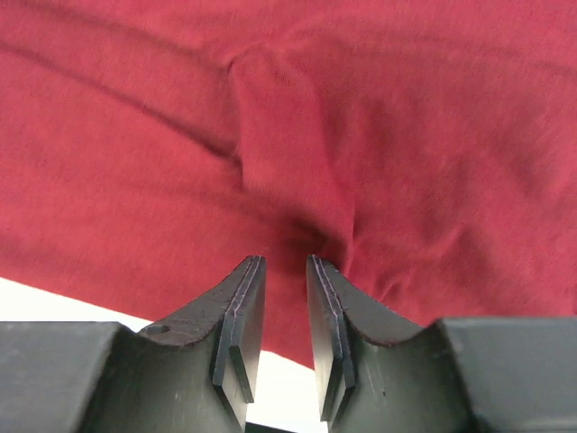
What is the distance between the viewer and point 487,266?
17.3 cm

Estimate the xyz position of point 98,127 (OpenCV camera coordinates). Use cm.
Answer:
(-8.3, -3.9, 15.5)

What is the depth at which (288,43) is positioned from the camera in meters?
0.136

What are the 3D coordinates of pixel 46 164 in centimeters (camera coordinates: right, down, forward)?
(-11.1, -2.3, 16.2)

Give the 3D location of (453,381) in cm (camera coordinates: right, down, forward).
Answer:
(1.4, 1.4, 3.0)

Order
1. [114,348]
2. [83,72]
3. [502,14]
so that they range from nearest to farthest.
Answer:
1. [114,348]
2. [502,14]
3. [83,72]

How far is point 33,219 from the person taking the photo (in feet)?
0.566

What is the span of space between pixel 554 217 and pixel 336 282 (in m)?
0.129

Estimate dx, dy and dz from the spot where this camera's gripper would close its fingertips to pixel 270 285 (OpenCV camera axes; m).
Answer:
(-0.005, 0.018, 0.036)

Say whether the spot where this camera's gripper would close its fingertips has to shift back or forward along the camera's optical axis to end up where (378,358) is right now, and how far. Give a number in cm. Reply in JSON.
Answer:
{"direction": "back", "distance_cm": 10.4}

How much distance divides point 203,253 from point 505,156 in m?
0.147

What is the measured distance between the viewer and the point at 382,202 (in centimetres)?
16.4

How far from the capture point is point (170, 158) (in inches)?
6.27

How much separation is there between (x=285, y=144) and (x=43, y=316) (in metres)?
0.170

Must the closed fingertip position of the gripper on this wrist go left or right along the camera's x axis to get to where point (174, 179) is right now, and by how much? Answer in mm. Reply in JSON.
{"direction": "left", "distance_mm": 49}

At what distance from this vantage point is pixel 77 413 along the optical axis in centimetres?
2.8

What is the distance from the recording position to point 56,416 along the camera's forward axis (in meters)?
0.028

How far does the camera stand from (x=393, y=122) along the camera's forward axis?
147 millimetres

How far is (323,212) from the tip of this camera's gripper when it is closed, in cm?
3.0

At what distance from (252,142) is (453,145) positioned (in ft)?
0.281

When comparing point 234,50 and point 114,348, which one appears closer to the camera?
point 114,348

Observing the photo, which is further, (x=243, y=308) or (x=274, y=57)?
(x=274, y=57)

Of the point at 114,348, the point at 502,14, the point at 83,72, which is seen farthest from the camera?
the point at 83,72

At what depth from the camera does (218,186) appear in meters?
0.163

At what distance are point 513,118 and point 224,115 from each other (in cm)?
12.0

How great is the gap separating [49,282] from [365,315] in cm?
18.0
